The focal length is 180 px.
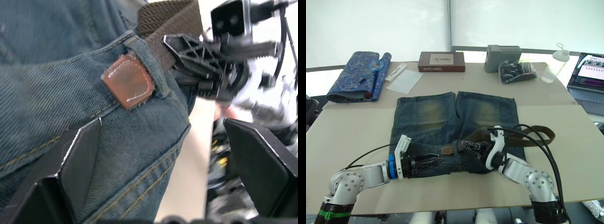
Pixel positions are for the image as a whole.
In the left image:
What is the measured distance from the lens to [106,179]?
0.10 m

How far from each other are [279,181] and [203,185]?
0.17m

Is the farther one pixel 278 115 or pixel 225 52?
pixel 278 115

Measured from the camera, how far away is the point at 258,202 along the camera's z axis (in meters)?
0.07

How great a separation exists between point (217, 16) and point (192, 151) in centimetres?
16.1

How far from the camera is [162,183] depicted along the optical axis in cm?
12.3

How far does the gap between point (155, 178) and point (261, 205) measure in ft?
0.20

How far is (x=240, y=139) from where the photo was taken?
0.282 feet

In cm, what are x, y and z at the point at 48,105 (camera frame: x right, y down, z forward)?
(-4.7, -0.2, 8.7)

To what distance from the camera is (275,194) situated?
6.3 centimetres

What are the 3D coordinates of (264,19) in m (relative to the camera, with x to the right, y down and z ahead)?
(0.121, -0.095, 0.190)

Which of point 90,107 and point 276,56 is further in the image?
point 276,56

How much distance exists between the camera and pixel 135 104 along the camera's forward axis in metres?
0.12

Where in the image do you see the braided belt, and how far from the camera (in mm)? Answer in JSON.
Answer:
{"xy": [169, 26], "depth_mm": 147}

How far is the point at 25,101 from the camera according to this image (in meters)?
0.08

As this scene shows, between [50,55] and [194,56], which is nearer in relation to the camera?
[50,55]

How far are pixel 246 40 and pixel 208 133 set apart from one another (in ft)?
0.56

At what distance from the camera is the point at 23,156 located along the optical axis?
7.3cm
